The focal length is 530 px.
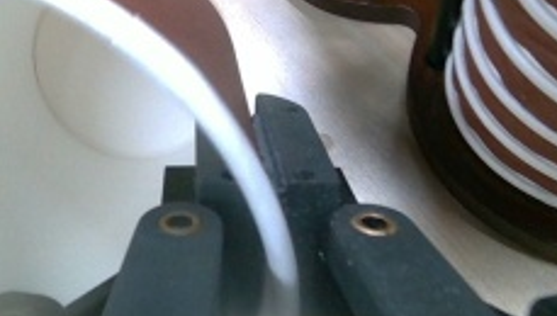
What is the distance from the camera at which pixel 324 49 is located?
199 millimetres

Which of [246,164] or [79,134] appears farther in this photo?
[79,134]

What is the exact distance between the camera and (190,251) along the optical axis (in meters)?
0.064

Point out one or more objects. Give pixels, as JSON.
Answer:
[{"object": "dark round-based wire holder", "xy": [538, 217]}]

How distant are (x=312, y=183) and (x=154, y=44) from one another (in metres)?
0.031

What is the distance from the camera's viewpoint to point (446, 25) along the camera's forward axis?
0.528ft

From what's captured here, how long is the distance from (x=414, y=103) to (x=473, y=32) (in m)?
0.039

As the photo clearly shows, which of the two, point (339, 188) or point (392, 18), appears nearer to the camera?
point (339, 188)

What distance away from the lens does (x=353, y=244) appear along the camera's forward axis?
0.228 ft

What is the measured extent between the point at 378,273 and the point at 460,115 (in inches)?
4.39

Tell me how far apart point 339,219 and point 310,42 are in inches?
5.38

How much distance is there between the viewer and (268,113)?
0.098 m

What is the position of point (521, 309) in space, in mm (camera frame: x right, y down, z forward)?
(65, 41, 160)

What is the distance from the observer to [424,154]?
0.176m

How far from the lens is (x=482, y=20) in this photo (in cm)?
13.6

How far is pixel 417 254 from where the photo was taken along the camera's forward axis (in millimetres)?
68

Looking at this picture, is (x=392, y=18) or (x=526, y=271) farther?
(x=392, y=18)

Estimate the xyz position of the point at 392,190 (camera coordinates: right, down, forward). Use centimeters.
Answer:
(3.5, 1.0, 17.5)
